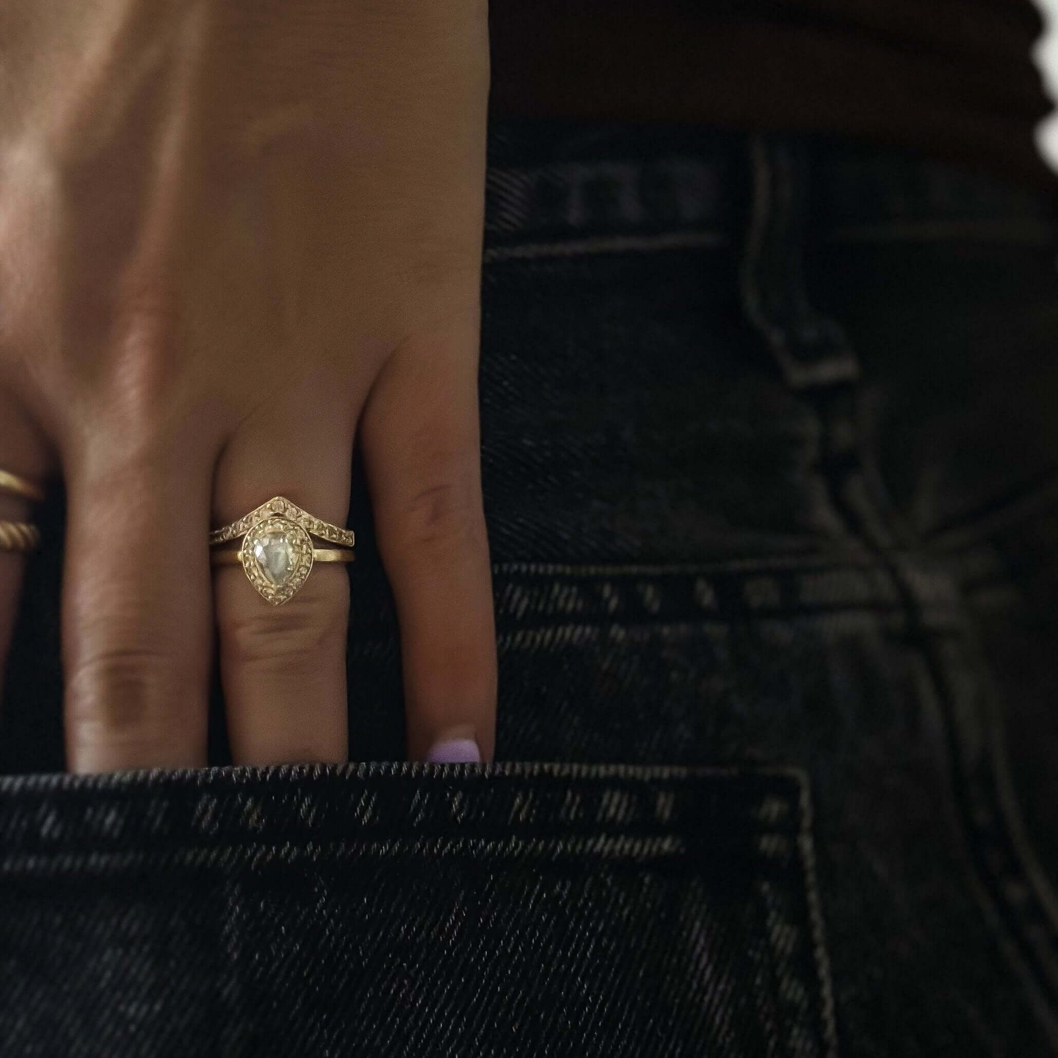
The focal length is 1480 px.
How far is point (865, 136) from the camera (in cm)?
25.6
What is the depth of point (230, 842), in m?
0.178
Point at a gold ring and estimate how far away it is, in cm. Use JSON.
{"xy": [279, 547], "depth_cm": 19.3}
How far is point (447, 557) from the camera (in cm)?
20.1
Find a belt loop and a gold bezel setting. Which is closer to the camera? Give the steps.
Belt loop: at (784, 270), depth ≈ 24.5 cm
Gold bezel setting: at (296, 553), depth ≈ 19.4 cm
Compare the depths: 19.4 < 24.5
Closer: gold bezel setting
